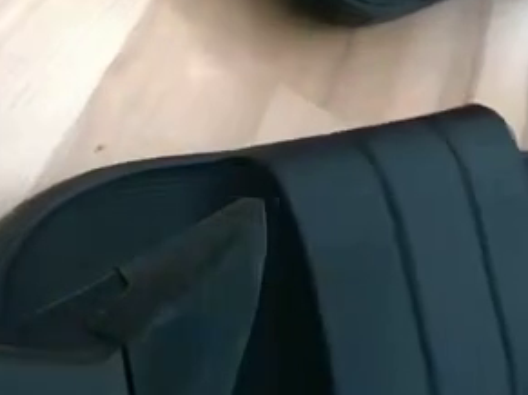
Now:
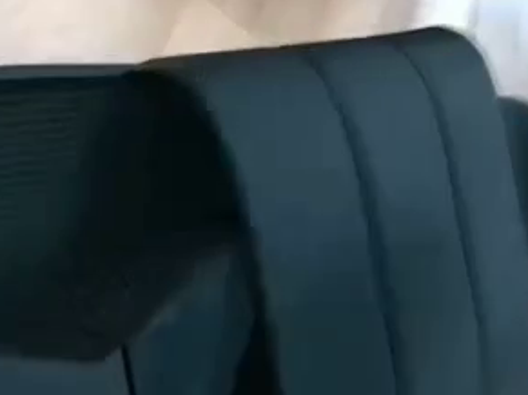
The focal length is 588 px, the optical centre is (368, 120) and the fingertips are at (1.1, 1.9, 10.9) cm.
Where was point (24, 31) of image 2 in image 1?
[159, 129]
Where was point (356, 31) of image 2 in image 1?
[412, 107]
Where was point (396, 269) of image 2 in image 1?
[431, 313]
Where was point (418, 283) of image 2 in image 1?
[453, 318]
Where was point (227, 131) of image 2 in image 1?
[296, 206]
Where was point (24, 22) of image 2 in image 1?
[159, 122]
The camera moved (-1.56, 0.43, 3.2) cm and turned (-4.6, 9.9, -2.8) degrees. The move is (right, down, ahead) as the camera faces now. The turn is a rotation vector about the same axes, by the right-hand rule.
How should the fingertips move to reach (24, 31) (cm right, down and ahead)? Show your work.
In image 1: (159, 129)
Lens distortion: small
With the camera's turn undone = (159, 129) rotated by (4.6, -9.9, 2.8) degrees = (36, 67)
Shift in y = 67 - 31 = 36 px
Pixels from centre = 67 - 120 = -53 px
Depth = (focal length * move down - pixels from centre * move ahead) / shift = (588 * 0.43 - (-53) * 3.2) / 36 = (252.84 - (-169.6)) / 36 = 422.44 / 36 = 11.7 cm
Right of the camera = (x - centre x) * depth / focal length = (24 - 368) * 11.7 / 588 = -6.8 cm
Down from the camera = (y - centre y) * depth / focal length = (31 - 120) * 11.7 / 588 = -1.8 cm
From the fingertips = (right, down, depth) - fingertips = (-6.8, -1.8, 11.7) - (1.1, 1.9, 10.9) = (-7.9, -3.7, 0.8) cm
If I closed now, would that point be between the fingertips? no
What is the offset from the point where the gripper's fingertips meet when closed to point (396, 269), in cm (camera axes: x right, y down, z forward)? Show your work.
In image 1: (431, 313)
Lens distortion: small
With the camera's turn undone = (431, 313) rotated by (4.6, -9.9, 2.8) degrees = (321, 262)
Shift in x = 321 - 396 = -75 px
Pixels from centre = 321 - 368 = -47 px
Depth = (focal length * move right - pixels from centre * move ahead) / shift = (588 * (-1.56) - (-47) * 3.2) / (-75) = (-917.28 - (-150.4)) / (-75) = -766.88 / (-75) = 10.2 cm
Right of the camera = (x - centre x) * depth / focal length = (396 - 368) * 10.2 / 588 = 0.5 cm
Down from the camera = (y - centre y) * depth / focal length = (269 - 120) * 10.2 / 588 = 2.6 cm
From the fingertips = (right, down, depth) - fingertips = (0.5, 2.6, 10.2) - (1.1, 1.9, 10.9) = (-0.6, 0.7, -0.7) cm
If I closed now, would that point be between the fingertips? yes
